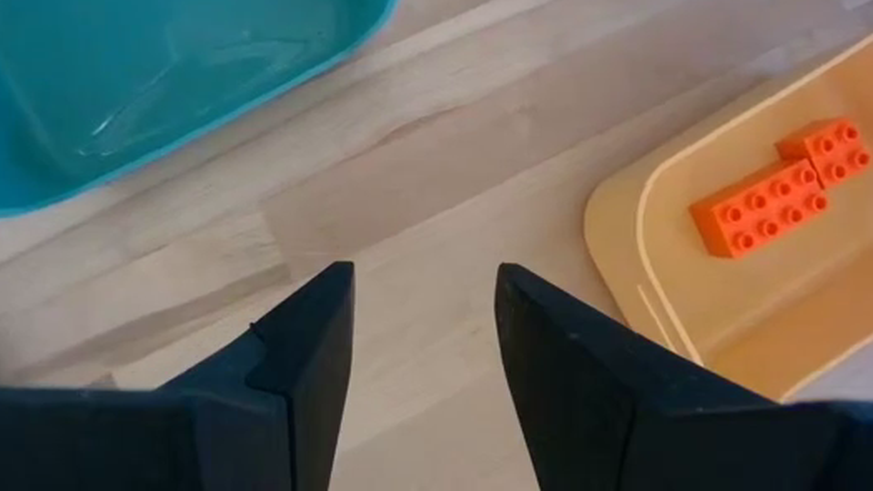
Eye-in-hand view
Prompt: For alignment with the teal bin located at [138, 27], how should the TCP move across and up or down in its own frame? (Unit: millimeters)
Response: left 137; up 43

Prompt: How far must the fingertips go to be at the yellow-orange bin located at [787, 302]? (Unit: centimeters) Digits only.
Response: 31.5

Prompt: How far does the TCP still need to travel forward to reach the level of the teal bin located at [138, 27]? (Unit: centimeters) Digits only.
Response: 20.3

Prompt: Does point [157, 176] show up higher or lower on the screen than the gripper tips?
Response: higher

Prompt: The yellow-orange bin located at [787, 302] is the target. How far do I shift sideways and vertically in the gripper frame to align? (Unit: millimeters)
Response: right 234; down 111

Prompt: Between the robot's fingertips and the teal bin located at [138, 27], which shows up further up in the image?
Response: the teal bin located at [138, 27]

